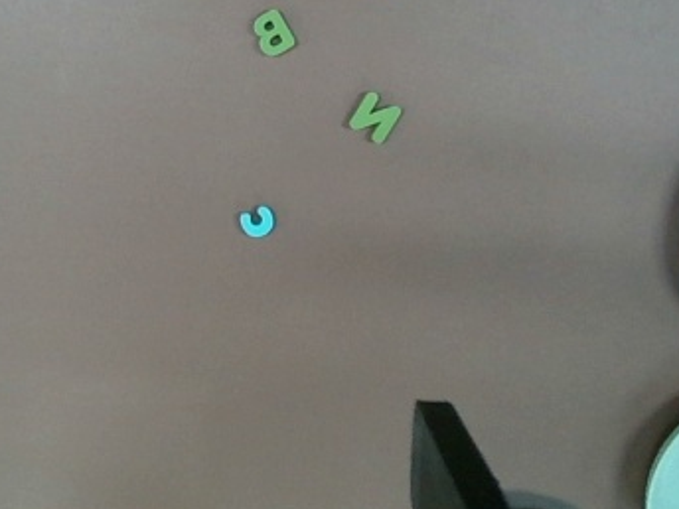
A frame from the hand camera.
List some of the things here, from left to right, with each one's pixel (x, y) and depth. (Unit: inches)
1. blue letter: [259, 225], 23.4 in
2. green letter: [273, 30], 22.5 in
3. green letter: [383, 121], 23.0 in

